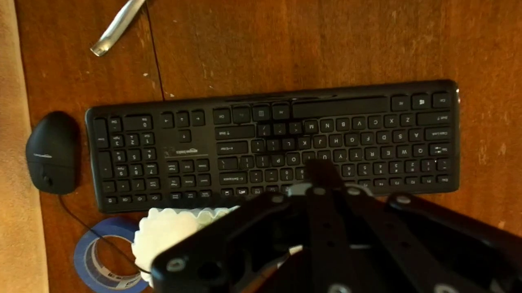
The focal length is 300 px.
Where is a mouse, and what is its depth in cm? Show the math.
Pixel: (53, 153)
Edge pixels: (51, 193), (54, 111)
Apparent size = √((54 − 51)² + (193 − 111)²) = 82 px
Physical size ≈ 10.4 cm
Depth = focal length × physical size / apparent size = 300 × 10.4 / 82 = 38.0 cm
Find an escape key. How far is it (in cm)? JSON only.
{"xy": [445, 179], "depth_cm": 36.1}
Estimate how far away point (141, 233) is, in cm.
35.6
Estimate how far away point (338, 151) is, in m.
0.36
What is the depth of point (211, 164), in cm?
37.0
